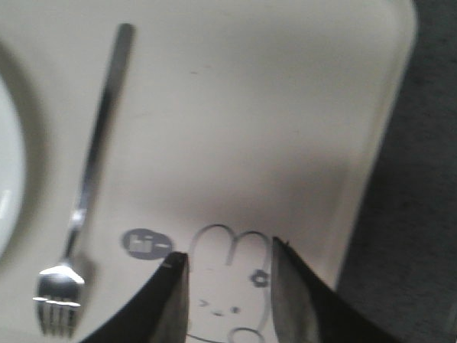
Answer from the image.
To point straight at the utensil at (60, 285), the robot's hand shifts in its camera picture down.
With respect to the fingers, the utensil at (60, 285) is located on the left.
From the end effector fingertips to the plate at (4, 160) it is 16 centimeters.
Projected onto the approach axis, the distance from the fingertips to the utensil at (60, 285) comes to 7 centimeters.
